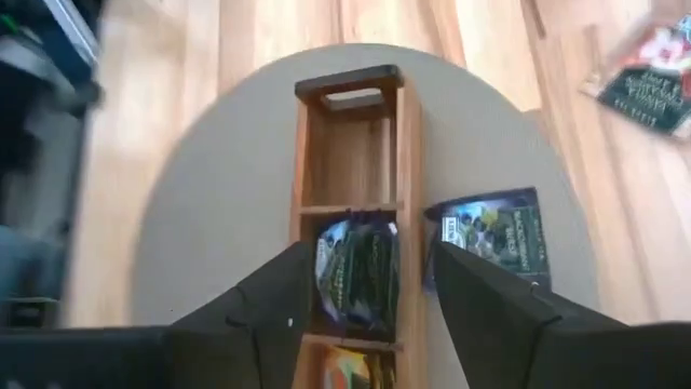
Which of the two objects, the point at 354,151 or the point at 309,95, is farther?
the point at 354,151

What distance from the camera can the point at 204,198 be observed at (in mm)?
321

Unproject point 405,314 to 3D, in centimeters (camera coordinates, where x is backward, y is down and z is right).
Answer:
(-18.2, 6.1, 3.3)

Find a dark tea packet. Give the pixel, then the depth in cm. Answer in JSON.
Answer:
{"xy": [356, 275], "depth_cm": 19.8}

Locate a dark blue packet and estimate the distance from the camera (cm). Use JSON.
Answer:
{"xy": [491, 243], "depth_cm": 22.0}

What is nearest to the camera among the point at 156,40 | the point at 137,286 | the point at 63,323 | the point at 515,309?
the point at 515,309

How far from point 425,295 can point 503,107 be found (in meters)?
0.14

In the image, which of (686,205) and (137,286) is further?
(137,286)

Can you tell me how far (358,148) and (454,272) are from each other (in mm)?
182

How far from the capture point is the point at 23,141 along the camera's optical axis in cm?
43.7

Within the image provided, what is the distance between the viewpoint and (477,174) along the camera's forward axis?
0.24 m

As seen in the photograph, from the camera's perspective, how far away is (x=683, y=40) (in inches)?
8.05

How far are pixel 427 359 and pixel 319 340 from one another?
73 millimetres

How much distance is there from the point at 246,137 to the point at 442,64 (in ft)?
0.58

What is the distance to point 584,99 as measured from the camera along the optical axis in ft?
0.73

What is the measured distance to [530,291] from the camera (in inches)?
2.84

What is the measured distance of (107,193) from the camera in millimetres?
376

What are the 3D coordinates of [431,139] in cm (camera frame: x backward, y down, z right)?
(-25.3, -4.1, 6.4)

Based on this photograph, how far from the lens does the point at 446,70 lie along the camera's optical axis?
261mm
